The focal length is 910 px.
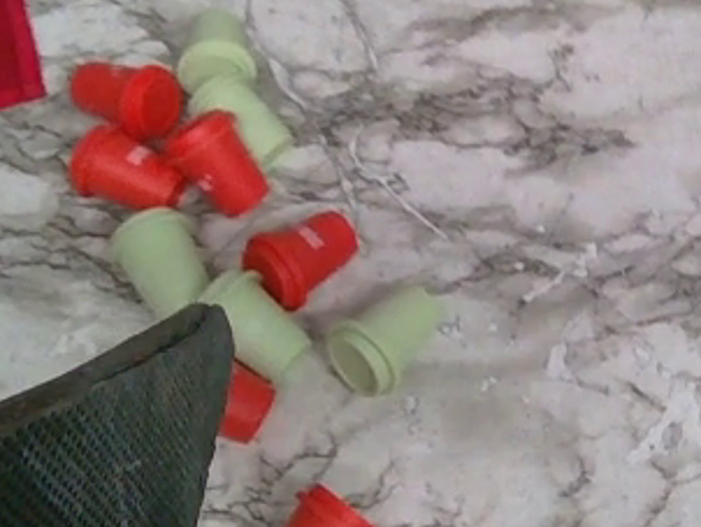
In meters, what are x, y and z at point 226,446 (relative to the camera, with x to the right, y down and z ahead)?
(-0.048, 0.072, 0.375)

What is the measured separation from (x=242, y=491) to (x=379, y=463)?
0.053 meters

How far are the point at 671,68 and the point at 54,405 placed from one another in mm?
440

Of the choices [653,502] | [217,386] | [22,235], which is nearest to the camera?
[217,386]

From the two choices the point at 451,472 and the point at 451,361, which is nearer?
the point at 451,472

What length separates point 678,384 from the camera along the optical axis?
1.259ft

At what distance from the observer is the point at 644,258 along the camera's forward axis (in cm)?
41.5

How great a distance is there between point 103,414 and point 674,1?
1.565 feet

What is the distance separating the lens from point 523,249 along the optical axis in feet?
1.373

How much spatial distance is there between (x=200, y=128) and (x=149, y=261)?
0.194ft

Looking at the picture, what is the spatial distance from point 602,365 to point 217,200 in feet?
0.601

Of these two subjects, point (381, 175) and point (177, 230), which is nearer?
point (177, 230)

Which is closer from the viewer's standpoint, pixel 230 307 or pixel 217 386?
pixel 217 386

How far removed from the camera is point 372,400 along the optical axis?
0.383 metres

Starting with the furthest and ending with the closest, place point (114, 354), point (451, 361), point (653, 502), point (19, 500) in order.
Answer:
point (451, 361) > point (653, 502) > point (114, 354) > point (19, 500)

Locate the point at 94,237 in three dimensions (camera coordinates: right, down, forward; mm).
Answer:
(-112, -12, 424)

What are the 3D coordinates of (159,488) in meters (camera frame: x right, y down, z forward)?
(-0.025, 0.030, 0.128)

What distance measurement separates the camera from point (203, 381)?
0.144 metres

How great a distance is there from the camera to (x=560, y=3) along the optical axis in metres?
0.499

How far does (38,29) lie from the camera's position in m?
0.486

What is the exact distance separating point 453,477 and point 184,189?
176mm

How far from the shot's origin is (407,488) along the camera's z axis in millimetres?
364

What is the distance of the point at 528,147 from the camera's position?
448 mm
